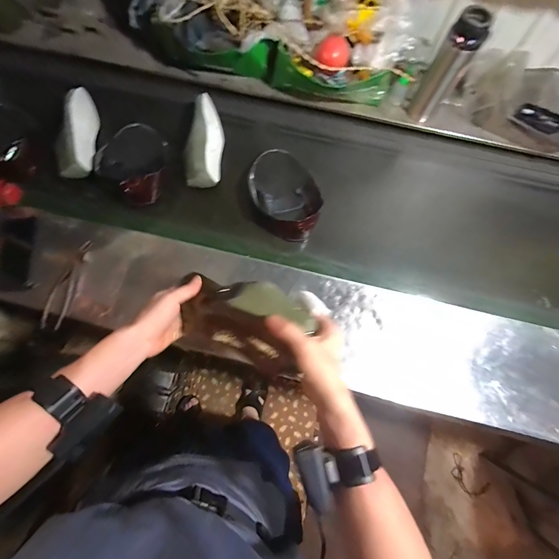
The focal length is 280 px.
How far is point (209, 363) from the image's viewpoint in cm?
144.9

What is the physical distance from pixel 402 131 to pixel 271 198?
521 millimetres

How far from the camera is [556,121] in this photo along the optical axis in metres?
0.722

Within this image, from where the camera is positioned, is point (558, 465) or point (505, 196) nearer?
point (505, 196)

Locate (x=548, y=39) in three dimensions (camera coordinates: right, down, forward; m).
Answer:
(0.670, -0.598, 0.689)

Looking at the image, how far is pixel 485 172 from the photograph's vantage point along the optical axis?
83.7cm

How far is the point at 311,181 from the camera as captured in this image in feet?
2.180

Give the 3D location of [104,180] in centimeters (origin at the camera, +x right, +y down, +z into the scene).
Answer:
(-46.2, -26.2, 73.4)

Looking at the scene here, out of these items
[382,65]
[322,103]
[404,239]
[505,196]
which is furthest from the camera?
[404,239]

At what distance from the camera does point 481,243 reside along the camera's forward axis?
89.0 cm

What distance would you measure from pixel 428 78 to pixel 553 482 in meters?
1.464

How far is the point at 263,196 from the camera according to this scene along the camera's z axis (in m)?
0.664

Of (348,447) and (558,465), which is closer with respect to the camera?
(348,447)

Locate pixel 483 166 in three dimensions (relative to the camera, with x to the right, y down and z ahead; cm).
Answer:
(61.1, -33.9, 83.0)

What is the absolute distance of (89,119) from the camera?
77.7cm

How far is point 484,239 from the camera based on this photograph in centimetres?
88.2

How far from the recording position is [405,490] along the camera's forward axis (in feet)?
4.154

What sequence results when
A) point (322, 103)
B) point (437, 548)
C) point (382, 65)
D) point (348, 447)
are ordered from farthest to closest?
1. point (437, 548)
2. point (322, 103)
3. point (382, 65)
4. point (348, 447)

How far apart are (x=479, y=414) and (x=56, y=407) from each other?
71.2cm

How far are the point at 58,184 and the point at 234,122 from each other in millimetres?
511

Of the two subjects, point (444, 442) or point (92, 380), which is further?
point (444, 442)

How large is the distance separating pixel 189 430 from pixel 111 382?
42.85 inches

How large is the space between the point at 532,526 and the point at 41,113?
2.313 metres
